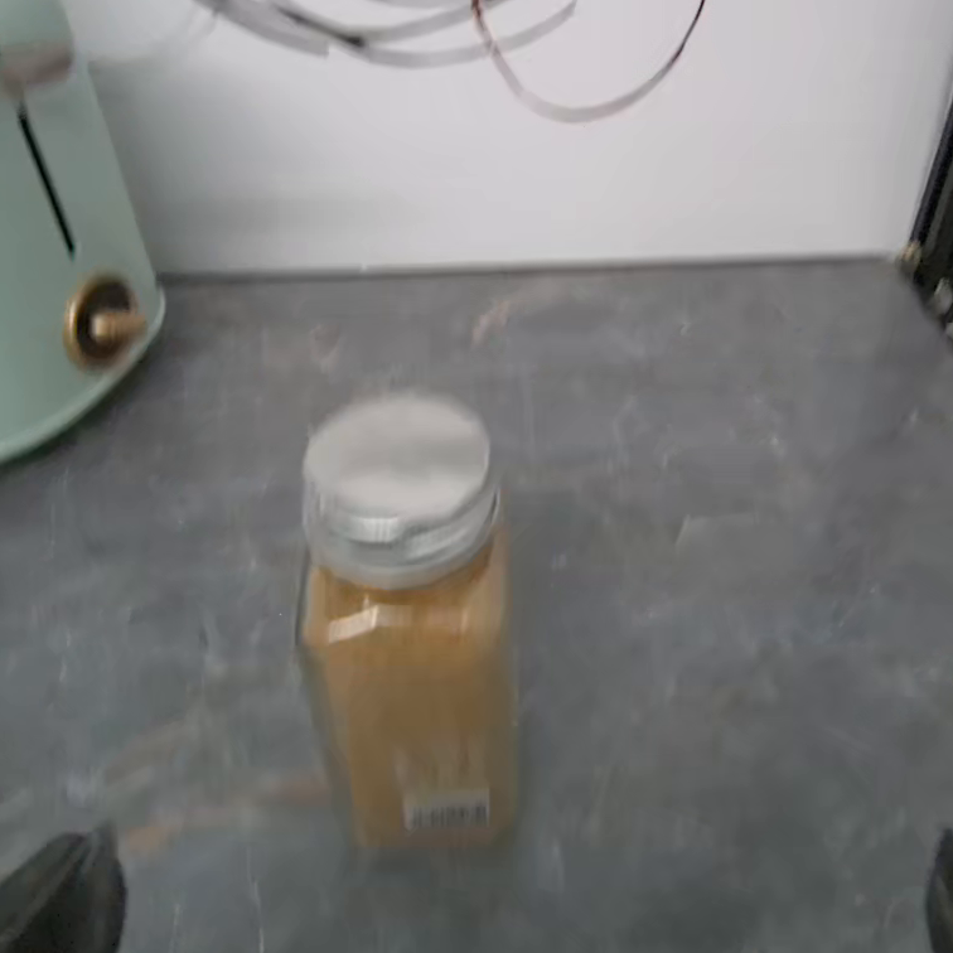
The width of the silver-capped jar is 4.6 cm.
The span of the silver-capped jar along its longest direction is 12.0 cm.
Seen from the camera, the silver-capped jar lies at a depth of 18.3 cm.
